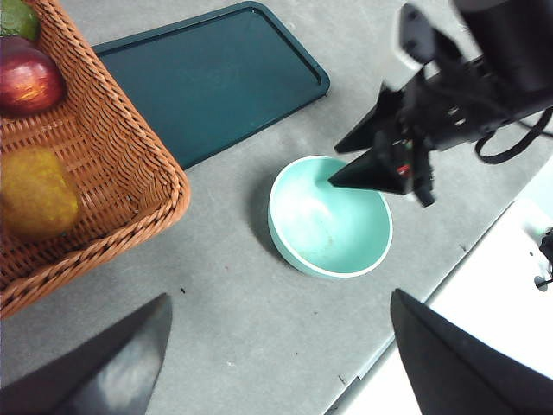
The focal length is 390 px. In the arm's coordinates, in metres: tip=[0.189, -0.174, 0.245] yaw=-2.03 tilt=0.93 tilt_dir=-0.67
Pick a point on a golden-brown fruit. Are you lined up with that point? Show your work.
Golden-brown fruit: pixel (39, 198)
Going straight down, the gripper lands at: (207, 390)
Error right in the picture ≈ -0.136 m
Error up in the picture ≈ 0.112 m
Picture right, in the arm's axes = (cos(yaw), sin(yaw)) = (cos(-2.03), sin(-2.03)) = (-0.443, -0.896)
Picture up, in the arm's axes = (-sin(yaw), cos(yaw)) = (0.896, -0.443)
Move = error right * picture right + error up * picture up = -0.136 * (-0.443, -0.896) + 0.112 * (0.896, -0.443) = (0.161, 0.072) m
Goal = tip + move = (0.189, -0.174) + (0.161, 0.072) = (0.350, -0.102) m
Distance to move = sqrt(0.161^2 + 0.072^2) = 0.176 m
Lined up (within 0.02 m)? 0.176 >= 0.02, so no
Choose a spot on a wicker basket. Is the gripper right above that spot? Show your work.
Wicker basket: pixel (131, 183)
Going straight down, the gripper lands at: (207, 390)
Error right in the picture ≈ -0.084 m
Error up in the picture ≈ 0.156 m
Picture right, in the arm's axes = (cos(yaw), sin(yaw)) = (cos(-2.03), sin(-2.03)) = (-0.443, -0.896)
Picture up, in the arm's axes = (-sin(yaw), cos(yaw)) = (0.896, -0.443)
Move = error right * picture right + error up * picture up = -0.084 * (-0.443, -0.896) + 0.156 * (0.896, -0.443) = (0.177, 0.006) m
Goal = tip + move = (0.189, -0.174) + (0.177, 0.006) = (0.366, -0.168) m
Distance to move = sqrt(0.177^2 + 0.006^2) = 0.177 m
Lined up (within 0.02 m)? 0.177 >= 0.02, so no
